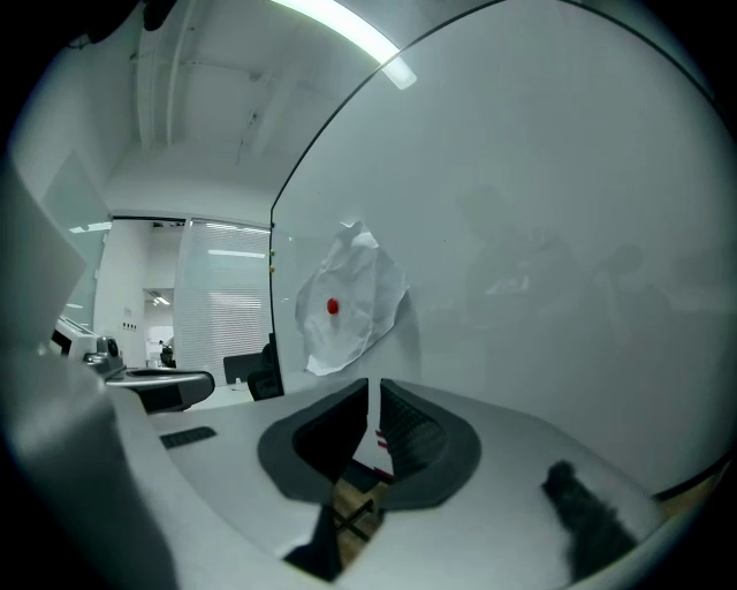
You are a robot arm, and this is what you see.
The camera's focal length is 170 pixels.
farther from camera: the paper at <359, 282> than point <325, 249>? no
